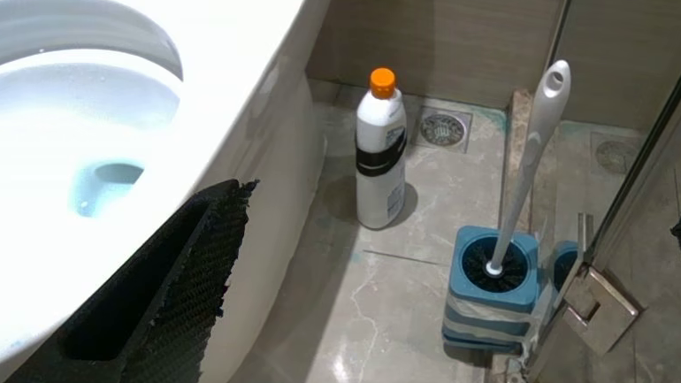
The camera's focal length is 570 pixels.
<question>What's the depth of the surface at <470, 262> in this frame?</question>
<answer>about 66.3 cm</answer>
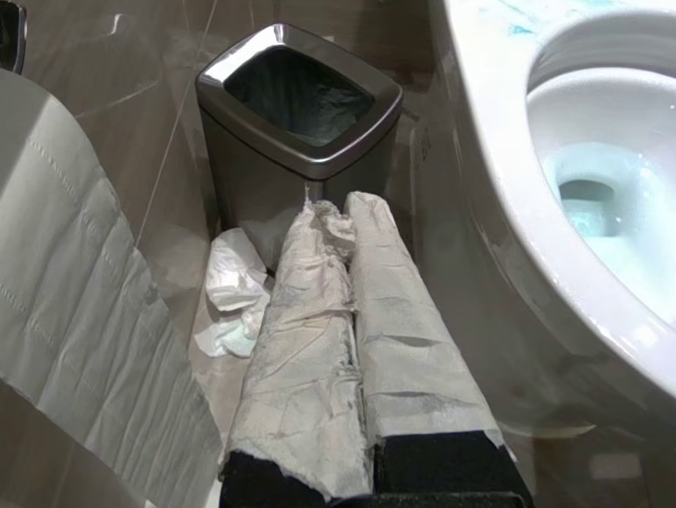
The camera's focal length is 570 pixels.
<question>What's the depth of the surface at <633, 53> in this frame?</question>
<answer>about 61.3 cm</answer>
